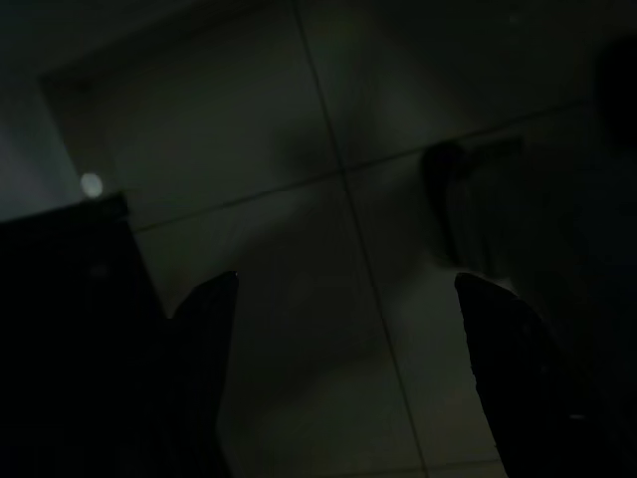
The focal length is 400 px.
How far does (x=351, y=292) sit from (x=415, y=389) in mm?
206

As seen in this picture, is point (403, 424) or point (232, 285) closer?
point (232, 285)

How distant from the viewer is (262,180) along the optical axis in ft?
2.003

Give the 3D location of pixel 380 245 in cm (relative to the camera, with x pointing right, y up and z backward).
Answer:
(9.4, -0.9, -60.4)

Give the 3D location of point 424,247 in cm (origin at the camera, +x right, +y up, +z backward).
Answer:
(15.8, -1.1, -59.4)

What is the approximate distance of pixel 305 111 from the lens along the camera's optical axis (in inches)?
22.35

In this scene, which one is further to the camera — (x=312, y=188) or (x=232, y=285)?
(x=312, y=188)

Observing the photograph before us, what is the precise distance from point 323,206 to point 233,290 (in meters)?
0.498

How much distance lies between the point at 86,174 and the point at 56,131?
70mm

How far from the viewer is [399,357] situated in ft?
2.151

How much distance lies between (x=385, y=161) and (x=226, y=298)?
50.0 cm

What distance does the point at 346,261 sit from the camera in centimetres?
62.0

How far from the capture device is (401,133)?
1.837 feet

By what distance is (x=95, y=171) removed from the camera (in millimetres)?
608

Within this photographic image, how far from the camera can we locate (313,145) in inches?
22.88

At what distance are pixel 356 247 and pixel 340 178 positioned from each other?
10.7 cm

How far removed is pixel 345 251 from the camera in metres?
0.616

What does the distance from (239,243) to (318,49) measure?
1.022 ft

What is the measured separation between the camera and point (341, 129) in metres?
0.569

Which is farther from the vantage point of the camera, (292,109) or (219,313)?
(292,109)

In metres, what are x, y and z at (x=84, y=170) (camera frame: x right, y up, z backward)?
(-0.351, 0.103, -0.592)
